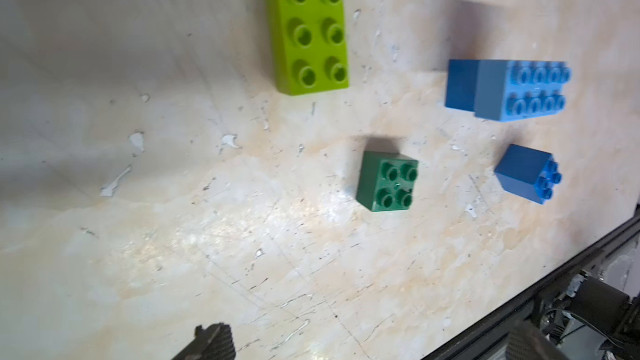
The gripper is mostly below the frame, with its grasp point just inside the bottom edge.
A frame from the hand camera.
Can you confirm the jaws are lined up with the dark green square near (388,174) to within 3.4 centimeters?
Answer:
yes
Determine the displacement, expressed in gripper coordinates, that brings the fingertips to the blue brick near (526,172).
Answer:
13.8 centimeters right, then 3.5 centimeters down, then 17.3 centimeters forward
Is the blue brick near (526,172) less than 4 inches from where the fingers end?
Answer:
no
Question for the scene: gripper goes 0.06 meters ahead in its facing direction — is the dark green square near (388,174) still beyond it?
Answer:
yes
